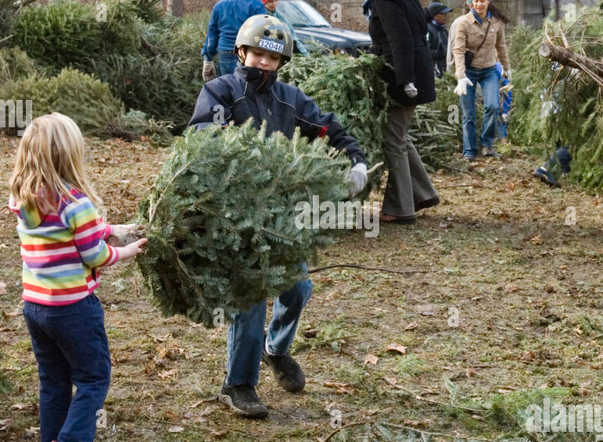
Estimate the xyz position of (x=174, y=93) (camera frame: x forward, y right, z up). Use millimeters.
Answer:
(16477, -1778, 1795)

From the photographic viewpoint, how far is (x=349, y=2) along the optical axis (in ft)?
92.0

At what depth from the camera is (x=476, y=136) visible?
45.1 ft

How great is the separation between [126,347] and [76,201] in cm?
241

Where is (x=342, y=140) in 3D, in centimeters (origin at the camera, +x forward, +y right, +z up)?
(543, 19, 37)

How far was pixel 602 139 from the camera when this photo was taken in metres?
8.82

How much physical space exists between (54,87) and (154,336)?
28.1ft

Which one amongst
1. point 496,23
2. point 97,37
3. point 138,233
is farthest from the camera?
point 97,37

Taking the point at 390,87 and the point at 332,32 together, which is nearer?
the point at 390,87

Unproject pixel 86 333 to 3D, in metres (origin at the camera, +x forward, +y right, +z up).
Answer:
(4.29, -0.79, -0.42)

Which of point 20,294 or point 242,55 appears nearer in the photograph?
point 242,55

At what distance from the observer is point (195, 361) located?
6267 mm

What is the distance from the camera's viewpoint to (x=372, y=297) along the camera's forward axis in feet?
25.1

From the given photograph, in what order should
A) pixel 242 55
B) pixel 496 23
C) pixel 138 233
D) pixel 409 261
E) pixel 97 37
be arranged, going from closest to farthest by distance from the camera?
pixel 138 233 < pixel 242 55 < pixel 409 261 < pixel 496 23 < pixel 97 37

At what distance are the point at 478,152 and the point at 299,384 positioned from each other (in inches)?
326

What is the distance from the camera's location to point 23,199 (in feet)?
13.5

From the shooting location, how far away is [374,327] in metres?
6.99

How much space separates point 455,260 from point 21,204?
5024 millimetres

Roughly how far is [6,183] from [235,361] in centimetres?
647

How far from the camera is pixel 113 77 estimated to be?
16163 mm

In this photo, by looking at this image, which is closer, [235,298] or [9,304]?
[235,298]

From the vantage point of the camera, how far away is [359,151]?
545 centimetres

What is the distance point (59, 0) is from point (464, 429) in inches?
510
